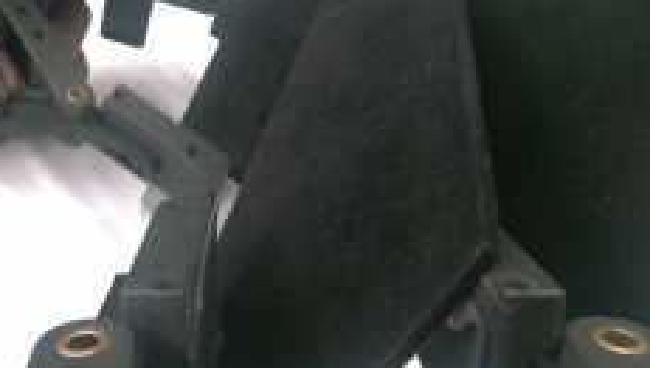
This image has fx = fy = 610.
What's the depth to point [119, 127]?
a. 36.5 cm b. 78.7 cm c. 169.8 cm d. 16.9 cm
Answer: d
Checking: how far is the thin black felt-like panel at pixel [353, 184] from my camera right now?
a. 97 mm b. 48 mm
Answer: a
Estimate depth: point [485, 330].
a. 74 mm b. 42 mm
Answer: a
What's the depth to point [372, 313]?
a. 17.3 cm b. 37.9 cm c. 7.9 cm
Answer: c
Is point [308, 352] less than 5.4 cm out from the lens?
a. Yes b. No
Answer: b
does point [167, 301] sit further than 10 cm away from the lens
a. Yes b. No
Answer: b
